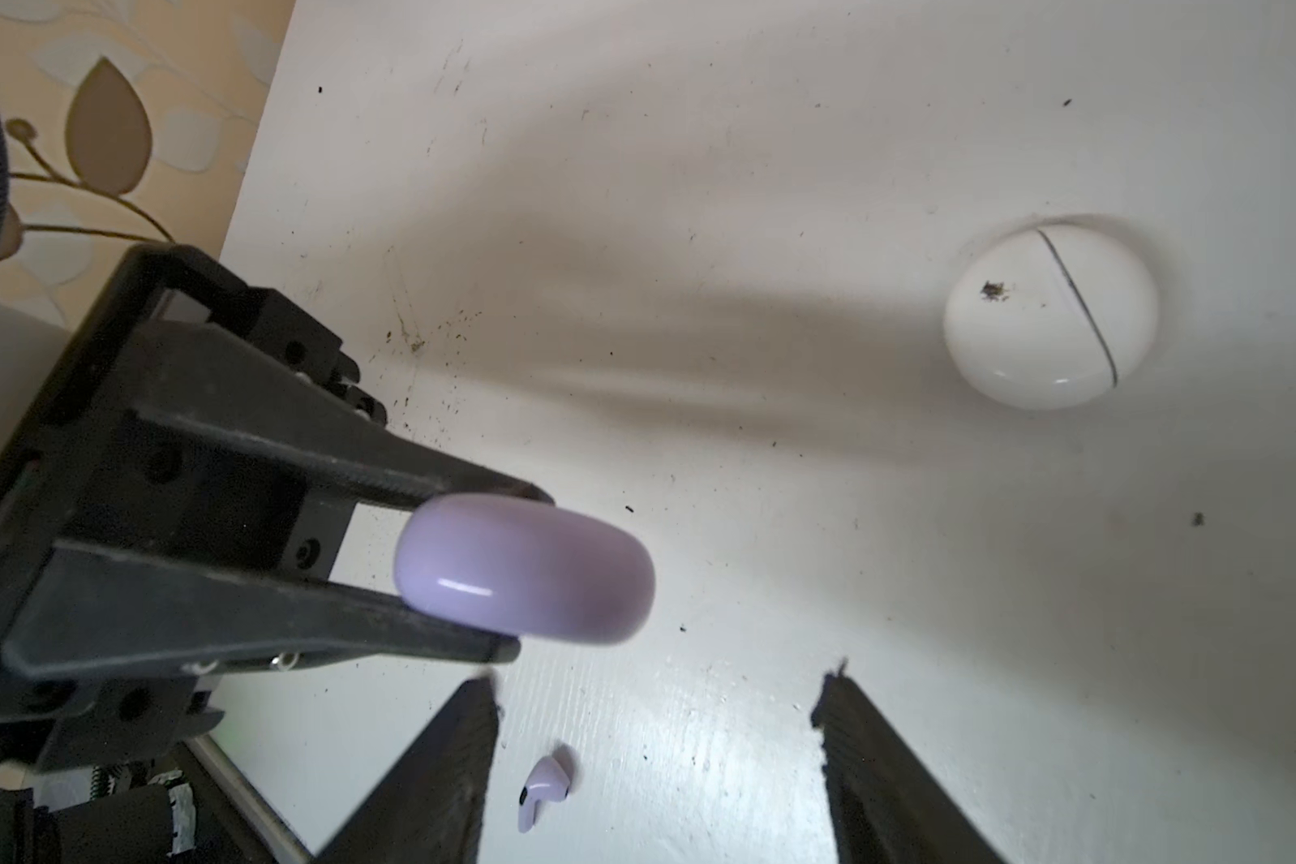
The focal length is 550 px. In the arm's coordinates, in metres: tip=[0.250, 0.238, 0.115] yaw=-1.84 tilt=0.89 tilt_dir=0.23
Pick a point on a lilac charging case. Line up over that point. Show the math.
Lilac charging case: at (523, 580)
Spot straight below the gripper: (812, 642)
Offset right in the image: about -0.015 m
Offset up in the image: about 0.020 m
Image right, in the arm's axes = (cos(yaw), sin(yaw)) = (cos(-1.84), sin(-1.84)) = (-0.266, -0.964)
Image up, in the arm's axes = (-sin(yaw), cos(yaw)) = (0.964, -0.266)
Move = offset right * image right + offset up * image up = -0.015 * (-0.266, -0.964) + 0.020 * (0.964, -0.266) = (0.023, 0.009) m
Goal = tip + move = (0.250, 0.238) + (0.023, 0.009) = (0.273, 0.247) m
Distance to move = sqrt(0.023^2 + 0.009^2) = 0.025 m
Lined up already (within 0.02 m)? 0.025 >= 0.02, so no
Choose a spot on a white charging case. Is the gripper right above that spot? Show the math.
White charging case: at (1049, 318)
Spot straight below the gripper: (812, 642)
Offset right in the image: about 0.078 m
Offset up in the image: about 0.083 m
Image right, in the arm's axes = (cos(yaw), sin(yaw)) = (cos(-1.84), sin(-1.84)) = (-0.266, -0.964)
Image up, in the arm's axes = (-sin(yaw), cos(yaw)) = (0.964, -0.266)
Move = offset right * image right + offset up * image up = 0.078 * (-0.266, -0.964) + 0.083 * (0.964, -0.266) = (0.059, -0.097) m
Goal = tip + move = (0.250, 0.238) + (0.059, -0.097) = (0.309, 0.141) m
Distance to move = sqrt(0.059^2 + (-0.097)^2) = 0.114 m
Lined up (within 0.02 m)? 0.114 >= 0.02, so no
